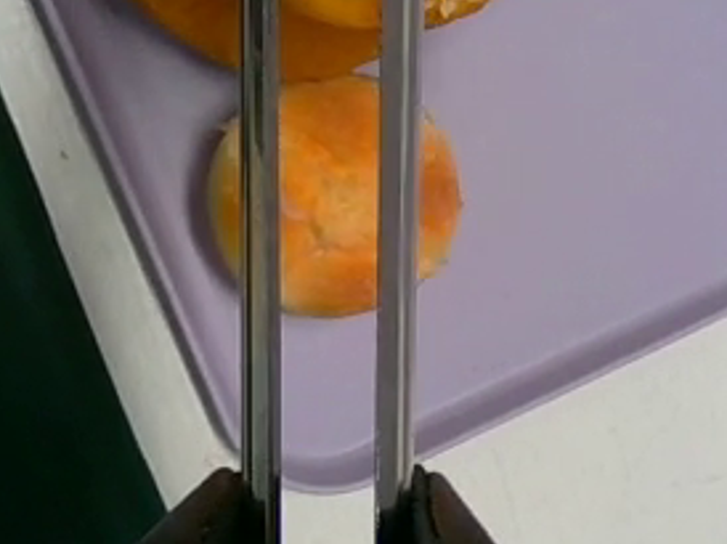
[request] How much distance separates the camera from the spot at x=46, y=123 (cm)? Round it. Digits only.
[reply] 28
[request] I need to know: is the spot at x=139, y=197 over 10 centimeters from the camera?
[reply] Yep.
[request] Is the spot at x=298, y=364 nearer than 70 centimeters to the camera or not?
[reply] Yep.
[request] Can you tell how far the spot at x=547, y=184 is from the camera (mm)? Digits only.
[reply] 327
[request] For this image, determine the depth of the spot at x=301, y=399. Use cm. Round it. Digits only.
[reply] 31
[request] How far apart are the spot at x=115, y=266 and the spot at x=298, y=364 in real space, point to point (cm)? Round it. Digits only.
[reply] 6
